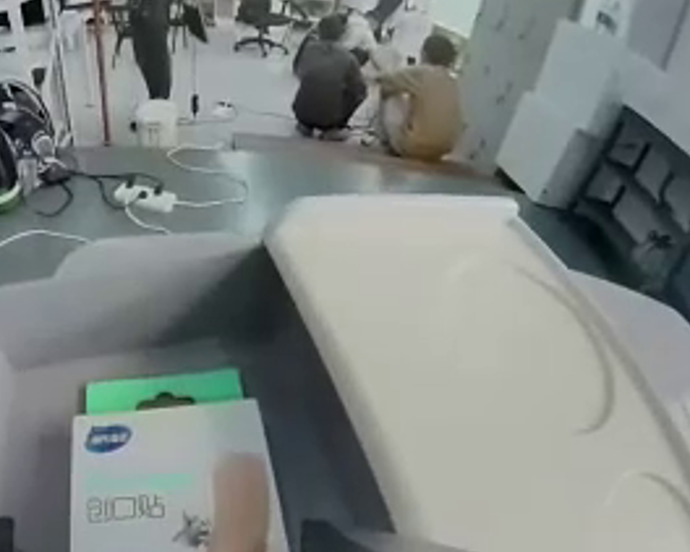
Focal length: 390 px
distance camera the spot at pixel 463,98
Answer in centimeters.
319.0 cm

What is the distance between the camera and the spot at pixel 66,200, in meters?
1.256 m

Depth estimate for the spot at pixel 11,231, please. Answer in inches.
41.2 in

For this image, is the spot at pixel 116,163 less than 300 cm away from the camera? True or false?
true

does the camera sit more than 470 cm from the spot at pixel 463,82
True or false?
false

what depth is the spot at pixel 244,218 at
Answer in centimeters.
149.3 cm

